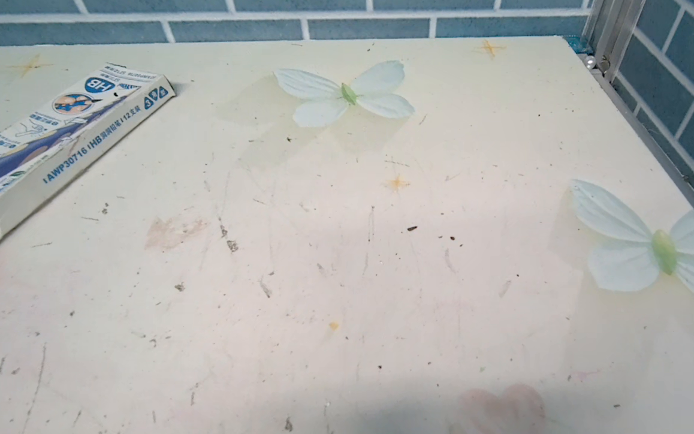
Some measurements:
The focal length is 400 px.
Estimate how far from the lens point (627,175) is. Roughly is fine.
About 26 cm
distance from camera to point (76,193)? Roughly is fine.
About 27 cm
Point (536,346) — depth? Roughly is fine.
About 18 cm
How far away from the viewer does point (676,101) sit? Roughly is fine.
About 32 cm
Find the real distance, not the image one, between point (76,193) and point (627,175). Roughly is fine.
About 35 cm
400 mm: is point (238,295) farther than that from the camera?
No
